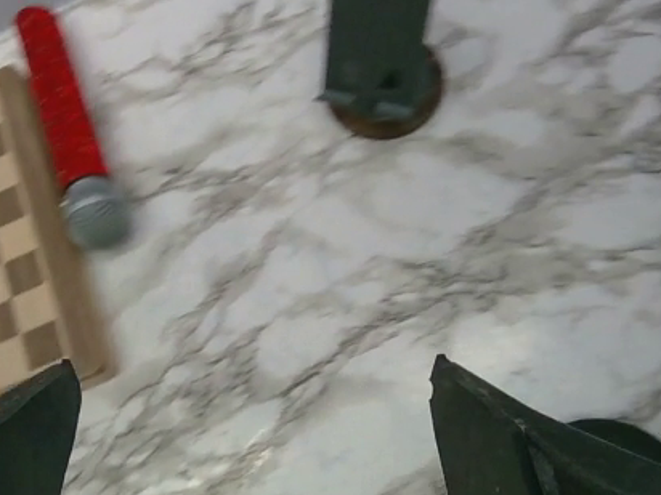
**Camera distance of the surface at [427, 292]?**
Roughly 45.5 centimeters.

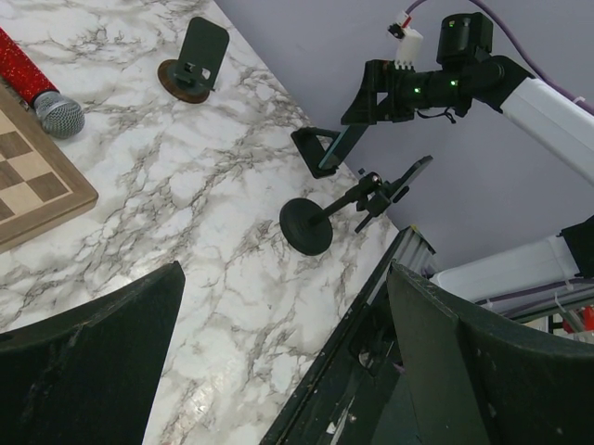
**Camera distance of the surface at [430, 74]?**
Roughly 55.0 centimeters.

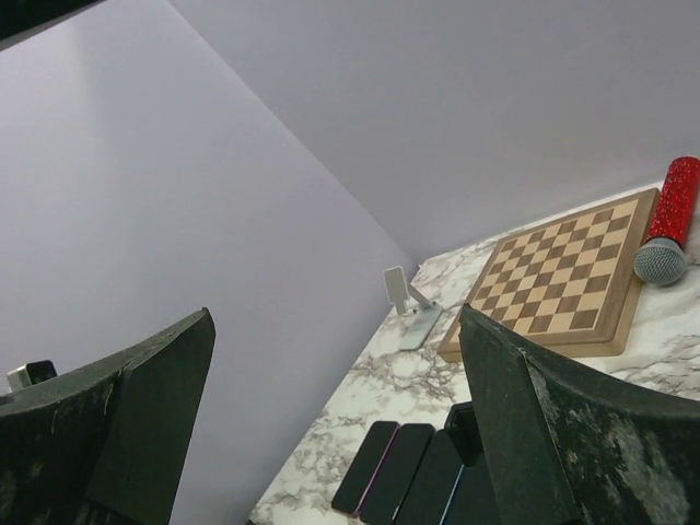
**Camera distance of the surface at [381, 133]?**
Roughly 92.8 centimeters.

